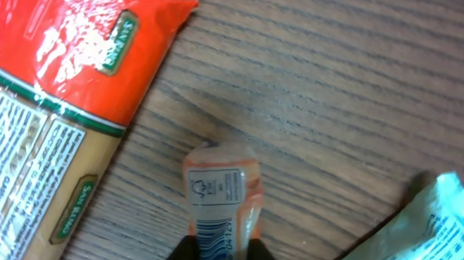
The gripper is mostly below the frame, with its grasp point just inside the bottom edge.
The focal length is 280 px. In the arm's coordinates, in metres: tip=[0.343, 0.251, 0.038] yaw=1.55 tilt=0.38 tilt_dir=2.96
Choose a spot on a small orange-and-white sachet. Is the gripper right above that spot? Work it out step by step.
Small orange-and-white sachet: pixel (221, 194)
Where the gripper would land: (222, 252)
Gap right in the picture ≈ -0.001 m
Gap up in the picture ≈ 0.022 m
Picture right, in the arm's axes = (cos(yaw), sin(yaw)) = (cos(1.55), sin(1.55)) = (0.021, 1.000)
Picture up, in the arm's axes = (-sin(yaw), cos(yaw)) = (-1.000, 0.021)
Move = gap right × picture right + gap up × picture up = -0.001 × (0.021, 1.000) + 0.022 × (-1.000, 0.021) = (-0.022, -0.001) m
Goal = tip + move = (0.343, 0.251) + (-0.022, -0.001) = (0.321, 0.250) m
Length of the move = √((-0.022)² + (-0.001)²) = 0.022 m
Lined up (within 0.02 m)? 0.022 ≥ 0.02, so no
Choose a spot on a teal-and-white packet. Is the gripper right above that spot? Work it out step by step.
Teal-and-white packet: pixel (420, 253)
Where the gripper would land: (222, 252)
Gap right in the picture ≈ 0.081 m
Gap up in the picture ≈ -0.008 m
Picture right, in the arm's axes = (cos(yaw), sin(yaw)) = (cos(1.55), sin(1.55)) = (0.021, 1.000)
Picture up, in the arm's axes = (-sin(yaw), cos(yaw)) = (-1.000, 0.021)
Move = gap right × picture right + gap up × picture up = 0.081 × (0.021, 1.000) + (-0.008) × (-1.000, 0.021) = (0.010, 0.081) m
Goal = tip + move = (0.343, 0.251) + (0.010, 0.081) = (0.353, 0.332) m
Length of the move = √(0.010² + 0.081²) = 0.082 m
Lined up (within 0.02 m)? 0.082 ≥ 0.02, so no
